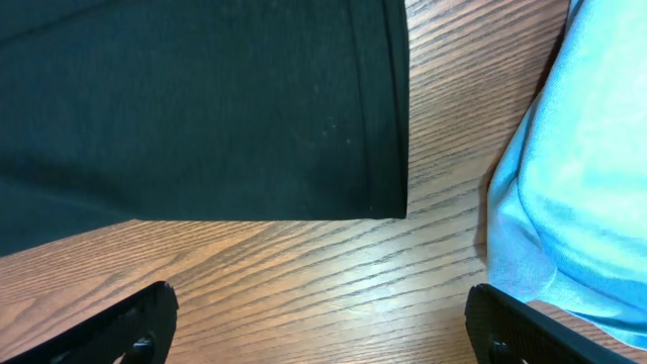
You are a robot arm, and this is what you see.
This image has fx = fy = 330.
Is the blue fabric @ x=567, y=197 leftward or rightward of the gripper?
Right
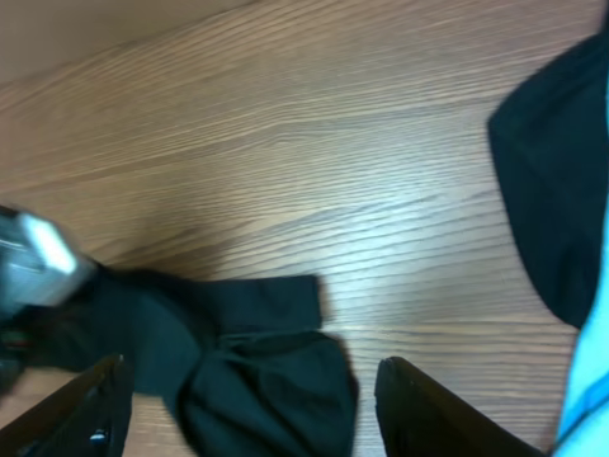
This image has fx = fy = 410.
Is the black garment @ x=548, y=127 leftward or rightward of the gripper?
Right
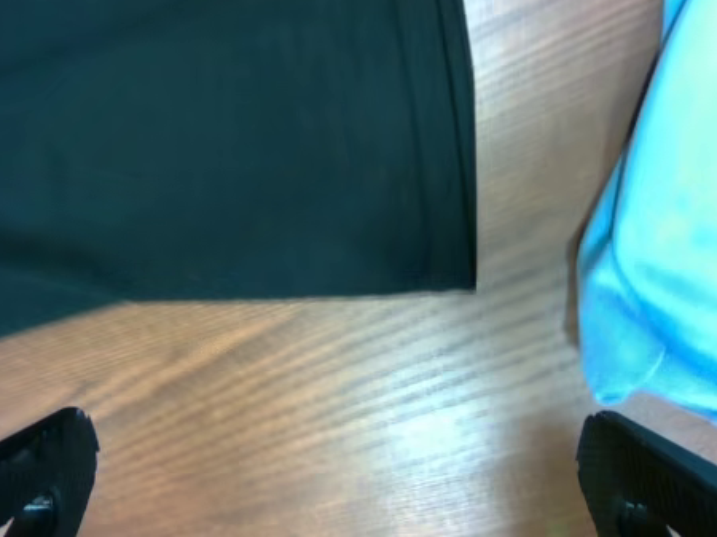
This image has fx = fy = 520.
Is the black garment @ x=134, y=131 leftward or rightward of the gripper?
Left
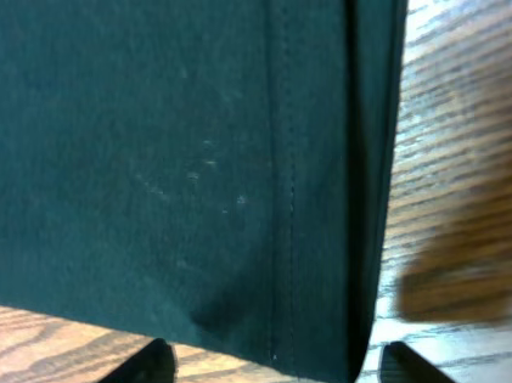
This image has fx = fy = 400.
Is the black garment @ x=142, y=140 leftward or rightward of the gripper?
Left
